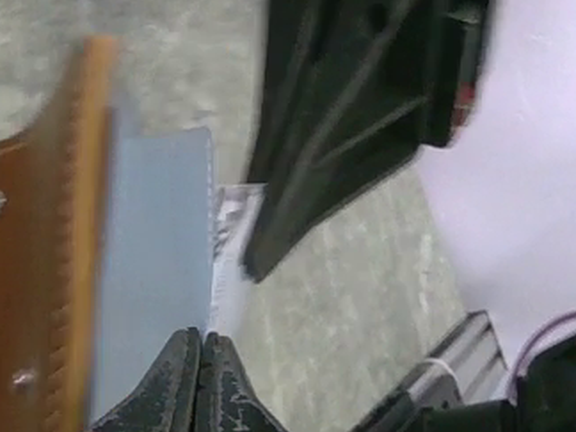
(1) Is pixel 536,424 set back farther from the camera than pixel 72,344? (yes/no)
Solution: yes
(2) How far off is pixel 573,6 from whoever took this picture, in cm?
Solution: The estimated depth of pixel 573,6 from the camera is 72.7 centimetres.
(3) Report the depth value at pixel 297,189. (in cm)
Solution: Seen from the camera, pixel 297,189 lies at a depth of 22.3 centimetres.
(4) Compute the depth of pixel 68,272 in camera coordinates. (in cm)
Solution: From the viewpoint of this photo, pixel 68,272 is 16.2 centimetres away.
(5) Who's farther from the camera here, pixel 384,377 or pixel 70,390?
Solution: As for pixel 384,377 and pixel 70,390, the farther away is pixel 384,377.
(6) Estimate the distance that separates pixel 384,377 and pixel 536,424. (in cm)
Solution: The 3D distance between pixel 384,377 and pixel 536,424 comes to 10.4 centimetres.
